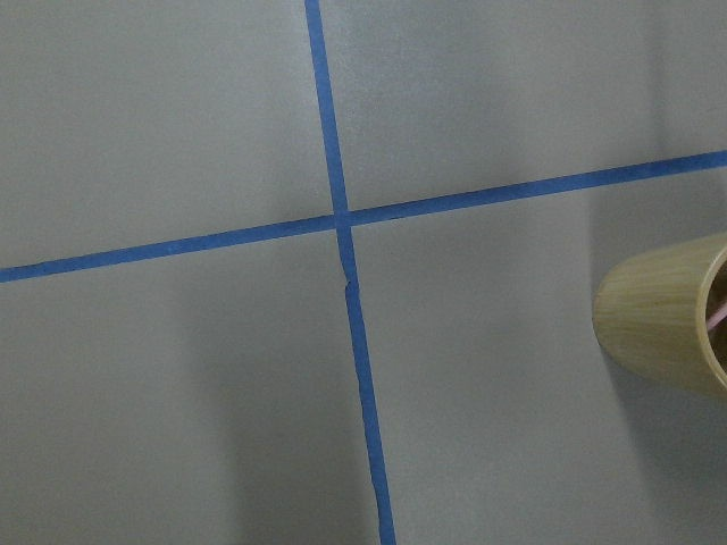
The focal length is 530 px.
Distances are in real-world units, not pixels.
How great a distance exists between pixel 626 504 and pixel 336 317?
0.222 m

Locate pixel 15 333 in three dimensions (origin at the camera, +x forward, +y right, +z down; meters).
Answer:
(0.377, -0.252, 0.045)

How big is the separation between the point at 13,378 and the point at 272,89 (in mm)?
278

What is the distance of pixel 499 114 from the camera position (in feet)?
1.152

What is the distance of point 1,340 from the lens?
0.378m

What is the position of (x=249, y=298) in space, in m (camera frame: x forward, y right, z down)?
(0.363, -0.080, 0.019)

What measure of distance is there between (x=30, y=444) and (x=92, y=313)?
0.104 meters

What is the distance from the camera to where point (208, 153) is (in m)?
0.368

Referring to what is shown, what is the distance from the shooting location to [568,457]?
0.340 meters

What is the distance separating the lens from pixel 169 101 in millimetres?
372

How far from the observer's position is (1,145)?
1.256 feet

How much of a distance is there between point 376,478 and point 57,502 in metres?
0.228

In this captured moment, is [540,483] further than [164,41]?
No

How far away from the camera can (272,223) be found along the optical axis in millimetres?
363

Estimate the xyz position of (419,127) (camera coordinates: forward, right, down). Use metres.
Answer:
(0.356, 0.037, -0.097)

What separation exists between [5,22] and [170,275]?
0.229m

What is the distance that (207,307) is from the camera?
365 mm

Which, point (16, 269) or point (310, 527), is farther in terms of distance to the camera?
point (16, 269)

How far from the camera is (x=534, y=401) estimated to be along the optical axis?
34.3 cm

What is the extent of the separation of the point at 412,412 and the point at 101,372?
0.721 ft
